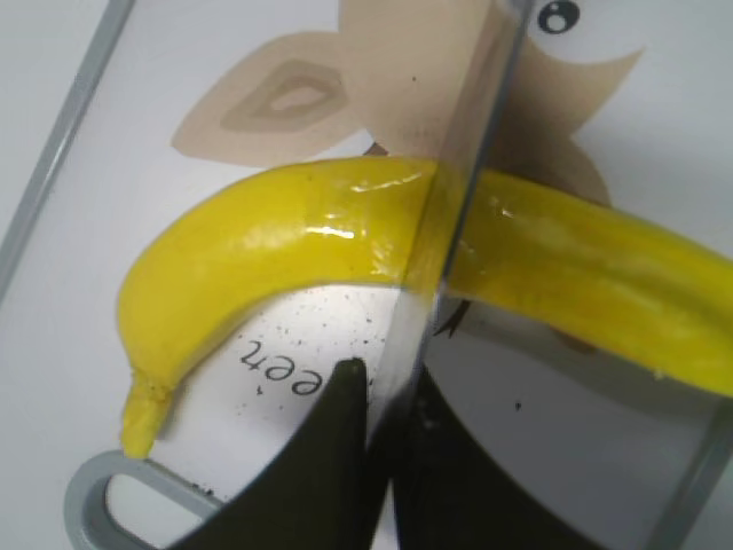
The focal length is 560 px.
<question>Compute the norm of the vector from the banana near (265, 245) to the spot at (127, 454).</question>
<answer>9.1 cm</answer>
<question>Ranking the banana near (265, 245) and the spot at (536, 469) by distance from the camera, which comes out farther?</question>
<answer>the spot at (536, 469)</answer>
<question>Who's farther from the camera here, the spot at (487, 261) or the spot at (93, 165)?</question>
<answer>the spot at (93, 165)</answer>
